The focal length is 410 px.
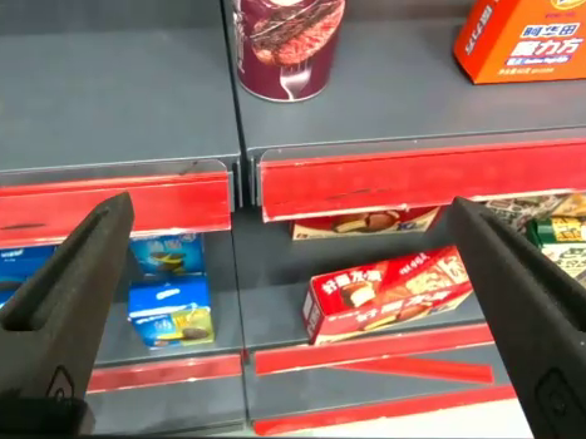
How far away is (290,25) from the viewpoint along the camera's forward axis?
0.741ft

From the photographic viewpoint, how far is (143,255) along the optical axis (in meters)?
0.524

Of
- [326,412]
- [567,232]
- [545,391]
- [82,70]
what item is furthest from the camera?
[326,412]

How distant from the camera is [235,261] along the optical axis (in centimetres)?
62.2

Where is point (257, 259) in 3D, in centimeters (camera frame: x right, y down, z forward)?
(-5.6, 6.1, 62.7)

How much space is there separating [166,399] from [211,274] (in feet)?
1.005

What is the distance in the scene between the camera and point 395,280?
521mm

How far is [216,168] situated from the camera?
242 mm

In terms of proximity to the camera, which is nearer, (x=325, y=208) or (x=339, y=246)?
(x=325, y=208)

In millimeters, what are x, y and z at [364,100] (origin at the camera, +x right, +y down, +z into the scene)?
(47, -79, 276)

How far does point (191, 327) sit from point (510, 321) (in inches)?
17.82

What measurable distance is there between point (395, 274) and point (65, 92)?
0.412 m

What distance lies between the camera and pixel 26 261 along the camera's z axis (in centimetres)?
47.8

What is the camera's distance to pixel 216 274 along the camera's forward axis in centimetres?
60.9

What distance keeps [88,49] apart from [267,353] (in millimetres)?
422

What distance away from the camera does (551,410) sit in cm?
8.3

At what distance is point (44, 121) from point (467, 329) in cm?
58.2

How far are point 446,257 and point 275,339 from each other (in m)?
0.251

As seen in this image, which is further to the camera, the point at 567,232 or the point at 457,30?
the point at 567,232

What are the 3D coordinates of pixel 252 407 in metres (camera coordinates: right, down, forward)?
(-0.082, 0.377, 0.815)

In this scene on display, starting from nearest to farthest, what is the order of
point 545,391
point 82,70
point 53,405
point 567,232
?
1. point 53,405
2. point 545,391
3. point 82,70
4. point 567,232

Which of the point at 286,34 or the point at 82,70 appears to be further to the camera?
the point at 82,70

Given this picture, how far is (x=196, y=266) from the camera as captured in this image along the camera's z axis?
1.803ft
